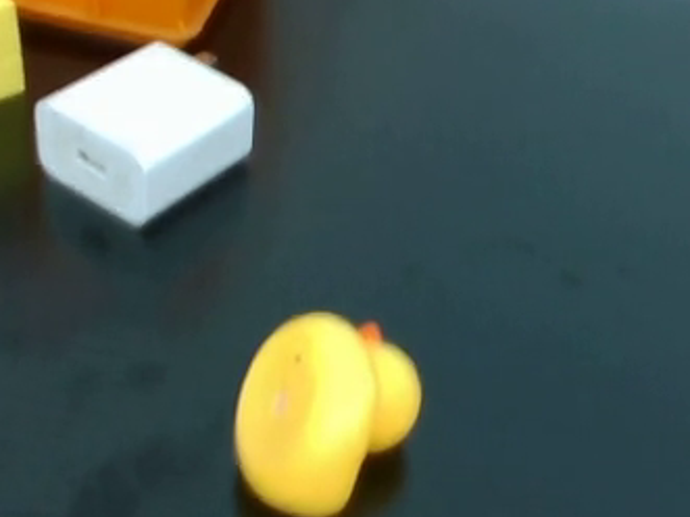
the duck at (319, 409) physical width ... 5.8 centimeters
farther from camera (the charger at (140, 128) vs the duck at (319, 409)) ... The charger
